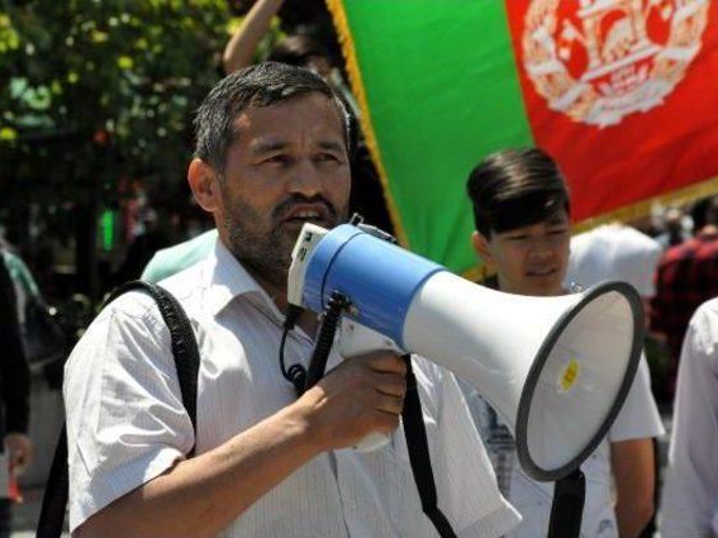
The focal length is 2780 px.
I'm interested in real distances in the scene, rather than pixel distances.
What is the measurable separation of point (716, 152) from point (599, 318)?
3.87 metres

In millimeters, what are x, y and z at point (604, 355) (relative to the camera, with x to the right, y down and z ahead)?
(338, 119, 3835)

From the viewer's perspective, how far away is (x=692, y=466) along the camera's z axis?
20.4ft

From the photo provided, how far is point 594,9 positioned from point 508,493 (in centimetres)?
172

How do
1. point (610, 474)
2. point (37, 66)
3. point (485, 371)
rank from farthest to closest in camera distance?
point (37, 66)
point (610, 474)
point (485, 371)

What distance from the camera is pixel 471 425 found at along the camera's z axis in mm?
4379

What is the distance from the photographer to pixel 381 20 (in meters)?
7.66

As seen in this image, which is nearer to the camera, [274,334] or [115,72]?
[274,334]

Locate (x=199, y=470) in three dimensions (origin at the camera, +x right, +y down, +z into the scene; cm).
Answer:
(-21, 27, 368)

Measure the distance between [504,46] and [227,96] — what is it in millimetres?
3436

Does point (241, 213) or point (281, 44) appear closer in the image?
point (241, 213)

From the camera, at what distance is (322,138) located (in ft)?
13.6

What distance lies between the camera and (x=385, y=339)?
376 centimetres

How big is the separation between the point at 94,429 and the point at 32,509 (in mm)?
10689

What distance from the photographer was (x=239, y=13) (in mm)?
15587

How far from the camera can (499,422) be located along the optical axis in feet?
20.5

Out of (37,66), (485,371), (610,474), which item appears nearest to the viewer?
(485,371)

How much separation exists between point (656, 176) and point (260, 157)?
3605 millimetres

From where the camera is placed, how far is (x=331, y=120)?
165 inches

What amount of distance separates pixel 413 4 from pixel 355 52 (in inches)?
8.1

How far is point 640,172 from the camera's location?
24.8 ft

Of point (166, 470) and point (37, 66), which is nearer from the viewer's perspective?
point (166, 470)

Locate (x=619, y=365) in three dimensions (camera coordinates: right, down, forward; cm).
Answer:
(36, 13, 385)
